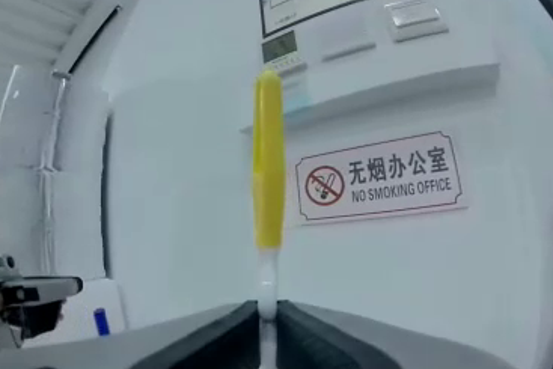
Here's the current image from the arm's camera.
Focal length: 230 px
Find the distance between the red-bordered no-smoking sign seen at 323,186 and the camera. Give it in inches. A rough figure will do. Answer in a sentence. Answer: The range from the camera to the red-bordered no-smoking sign seen at 323,186 is 15 inches.
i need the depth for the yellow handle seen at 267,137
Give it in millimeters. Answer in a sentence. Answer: The estimated depth of the yellow handle seen at 267,137 from the camera is 109 millimeters.
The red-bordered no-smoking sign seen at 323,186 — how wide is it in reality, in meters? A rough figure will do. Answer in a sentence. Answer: Width-wise, the red-bordered no-smoking sign seen at 323,186 comes in at 0.06 meters.
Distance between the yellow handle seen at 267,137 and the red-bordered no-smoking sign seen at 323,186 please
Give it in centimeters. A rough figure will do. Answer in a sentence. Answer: A straight line from the yellow handle seen at 267,137 to the red-bordered no-smoking sign seen at 323,186 would be 28 centimeters long.
